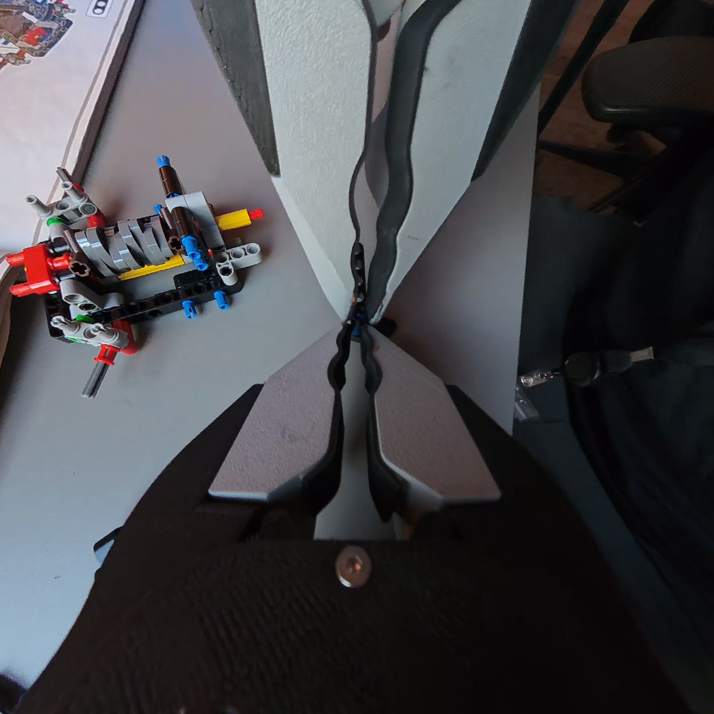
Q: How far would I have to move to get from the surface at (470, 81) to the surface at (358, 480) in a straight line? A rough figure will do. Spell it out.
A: Fifteen centimetres.
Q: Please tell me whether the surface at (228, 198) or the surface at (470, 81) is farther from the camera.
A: The surface at (228, 198).
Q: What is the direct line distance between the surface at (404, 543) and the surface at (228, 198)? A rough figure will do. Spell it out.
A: Twenty centimetres.
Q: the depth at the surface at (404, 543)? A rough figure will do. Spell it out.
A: Five centimetres.
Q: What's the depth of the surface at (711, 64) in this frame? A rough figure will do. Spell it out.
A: Twenty-six centimetres.
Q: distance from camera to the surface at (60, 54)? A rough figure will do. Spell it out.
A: Twenty centimetres.
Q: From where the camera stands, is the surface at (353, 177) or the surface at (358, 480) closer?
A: The surface at (353, 177).
